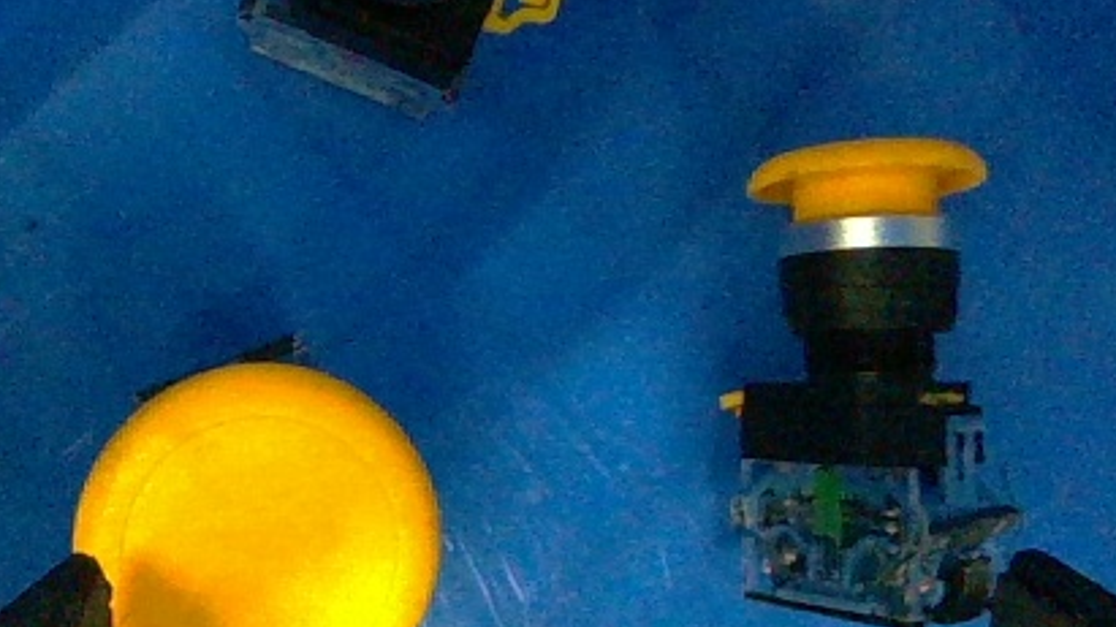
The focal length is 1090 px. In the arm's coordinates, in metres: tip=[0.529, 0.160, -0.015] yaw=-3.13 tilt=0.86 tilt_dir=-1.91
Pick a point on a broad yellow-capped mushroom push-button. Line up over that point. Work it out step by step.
Broad yellow-capped mushroom push-button: pixel (256, 538)
Going straight down, the gripper lands at: (464, 580)
Offset right in the image ≈ -0.022 m
Offset up in the image ≈ 0.003 m
Image right, in the arm's axes = (cos(yaw), sin(yaw)) = (cos(-3.13), sin(-3.13)) = (-1.000, -0.012)
Image up, in the arm's axes = (-sin(yaw), cos(yaw)) = (0.012, -1.000)
Move = offset right × image right + offset up × image up = -0.022 × (-1.000, -0.012) + 0.003 × (0.012, -1.000) = (0.022, -0.003) m
Goal = tip + move = (0.529, 0.160) + (0.022, -0.003) = (0.551, 0.157) m
Length of the move = √(0.022² + (-0.003)²) = 0.022 m
Already lined up (within 0.02 m)? 0.022 ≥ 0.02, so no
